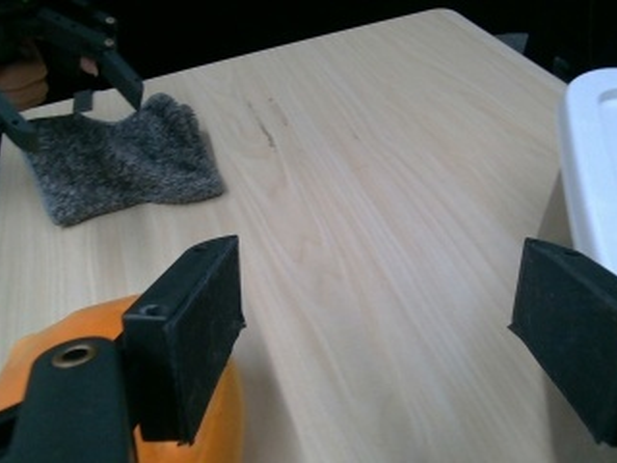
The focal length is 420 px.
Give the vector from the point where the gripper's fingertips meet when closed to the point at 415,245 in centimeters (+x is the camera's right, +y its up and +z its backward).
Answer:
(6.9, -0.5, -22.0)

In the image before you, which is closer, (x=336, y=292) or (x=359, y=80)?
(x=336, y=292)

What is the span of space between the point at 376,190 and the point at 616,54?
149.8cm

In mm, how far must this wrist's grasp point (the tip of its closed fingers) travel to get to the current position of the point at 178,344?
58

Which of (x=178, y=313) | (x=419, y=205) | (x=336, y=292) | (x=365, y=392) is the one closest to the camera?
(x=178, y=313)

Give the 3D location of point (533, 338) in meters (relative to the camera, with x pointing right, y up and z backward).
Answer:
(0.050, -0.024, -0.090)

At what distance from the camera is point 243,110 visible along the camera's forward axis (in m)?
0.474

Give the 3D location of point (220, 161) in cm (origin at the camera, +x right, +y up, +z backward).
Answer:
(-8.6, 6.9, -42.0)

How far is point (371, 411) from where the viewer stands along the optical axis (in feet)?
0.830

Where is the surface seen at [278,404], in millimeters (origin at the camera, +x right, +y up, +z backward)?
(-18, -107, -262)

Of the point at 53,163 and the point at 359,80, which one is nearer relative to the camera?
the point at 53,163

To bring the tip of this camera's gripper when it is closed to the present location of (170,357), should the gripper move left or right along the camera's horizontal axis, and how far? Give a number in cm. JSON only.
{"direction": "left", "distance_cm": 3.8}

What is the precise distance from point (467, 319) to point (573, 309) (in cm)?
22.2

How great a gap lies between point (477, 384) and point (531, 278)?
0.633 feet

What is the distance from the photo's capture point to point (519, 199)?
35.2 cm

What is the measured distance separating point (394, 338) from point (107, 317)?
0.573 feet

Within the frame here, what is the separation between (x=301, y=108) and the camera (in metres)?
0.467

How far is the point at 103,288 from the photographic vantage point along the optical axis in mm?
334

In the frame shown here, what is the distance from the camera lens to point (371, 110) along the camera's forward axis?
0.455 m

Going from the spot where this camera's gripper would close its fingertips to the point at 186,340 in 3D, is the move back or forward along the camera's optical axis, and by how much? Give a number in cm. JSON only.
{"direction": "back", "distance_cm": 4.1}

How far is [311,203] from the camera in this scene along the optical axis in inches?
14.62

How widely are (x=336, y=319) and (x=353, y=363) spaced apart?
0.035m

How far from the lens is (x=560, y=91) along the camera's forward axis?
451 millimetres

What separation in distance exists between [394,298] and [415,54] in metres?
0.362

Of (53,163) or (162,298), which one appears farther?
(53,163)

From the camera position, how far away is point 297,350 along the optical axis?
0.933ft

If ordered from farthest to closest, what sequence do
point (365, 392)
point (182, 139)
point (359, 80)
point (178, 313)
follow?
point (359, 80) → point (182, 139) → point (365, 392) → point (178, 313)
